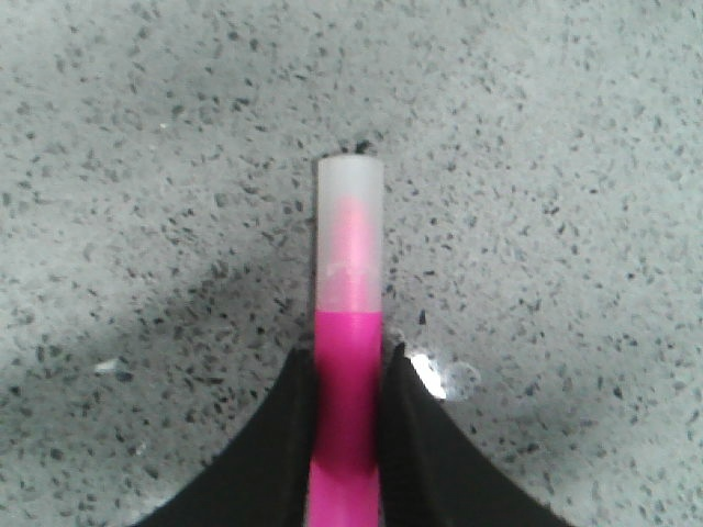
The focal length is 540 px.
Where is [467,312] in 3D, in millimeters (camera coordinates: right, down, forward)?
(29, 18, 135)

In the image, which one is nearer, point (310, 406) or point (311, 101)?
point (310, 406)

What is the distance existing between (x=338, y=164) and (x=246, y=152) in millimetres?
26

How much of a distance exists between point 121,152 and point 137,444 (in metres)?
0.067

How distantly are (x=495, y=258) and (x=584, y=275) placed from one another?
0.024m

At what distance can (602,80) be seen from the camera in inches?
5.63

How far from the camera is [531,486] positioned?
134mm

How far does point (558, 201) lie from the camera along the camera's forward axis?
0.458 ft

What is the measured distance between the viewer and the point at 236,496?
6.5 centimetres

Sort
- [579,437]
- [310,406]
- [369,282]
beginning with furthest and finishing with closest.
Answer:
1. [579,437]
2. [369,282]
3. [310,406]

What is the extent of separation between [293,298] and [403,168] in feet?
0.138

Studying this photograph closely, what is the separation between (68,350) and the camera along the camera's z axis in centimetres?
12.3

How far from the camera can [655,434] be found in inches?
5.48

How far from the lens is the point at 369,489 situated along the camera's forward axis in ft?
0.361

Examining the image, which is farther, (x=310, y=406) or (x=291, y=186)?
(x=291, y=186)

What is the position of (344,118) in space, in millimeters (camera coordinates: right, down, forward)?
(-2, -31, 134)

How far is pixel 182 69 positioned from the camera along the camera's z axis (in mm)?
130

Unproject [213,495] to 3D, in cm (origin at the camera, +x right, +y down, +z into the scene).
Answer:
(-1.7, 3.0, 6.5)

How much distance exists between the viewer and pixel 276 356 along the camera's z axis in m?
0.129

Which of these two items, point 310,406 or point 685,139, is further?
point 685,139

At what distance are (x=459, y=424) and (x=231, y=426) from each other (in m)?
0.055

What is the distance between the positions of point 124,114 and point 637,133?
5.08 inches

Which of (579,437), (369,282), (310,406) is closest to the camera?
(310,406)
